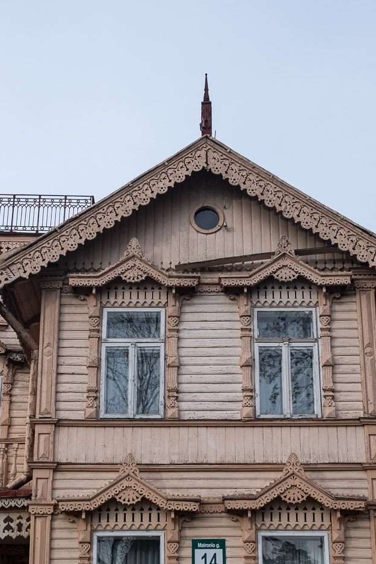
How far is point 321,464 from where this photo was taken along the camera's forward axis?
1377 cm

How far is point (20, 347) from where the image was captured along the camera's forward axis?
68.4ft

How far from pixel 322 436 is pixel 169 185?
4.81 m

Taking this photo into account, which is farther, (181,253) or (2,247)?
(2,247)

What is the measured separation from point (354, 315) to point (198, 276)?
2.63 m

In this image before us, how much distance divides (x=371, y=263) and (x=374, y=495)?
3.73m

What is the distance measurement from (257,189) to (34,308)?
4.44 meters

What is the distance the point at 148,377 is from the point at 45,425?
1.83 m

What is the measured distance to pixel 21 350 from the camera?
816 inches

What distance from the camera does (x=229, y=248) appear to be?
15.5 metres

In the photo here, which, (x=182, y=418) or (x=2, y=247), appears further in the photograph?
(x=2, y=247)

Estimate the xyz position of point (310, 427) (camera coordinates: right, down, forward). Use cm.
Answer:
(192, 227, 1404)

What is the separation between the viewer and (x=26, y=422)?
1980 centimetres

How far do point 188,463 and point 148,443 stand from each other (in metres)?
0.71

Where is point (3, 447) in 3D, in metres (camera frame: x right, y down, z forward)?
(-3.61, 3.23, 17.38)

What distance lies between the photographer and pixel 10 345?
20945 mm

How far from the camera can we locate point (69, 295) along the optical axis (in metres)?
15.0

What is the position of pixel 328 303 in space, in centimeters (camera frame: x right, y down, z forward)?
(231, 36, 1496)

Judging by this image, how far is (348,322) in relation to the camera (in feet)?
48.9

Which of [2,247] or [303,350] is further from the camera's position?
[2,247]

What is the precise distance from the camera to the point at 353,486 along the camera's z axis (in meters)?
13.7
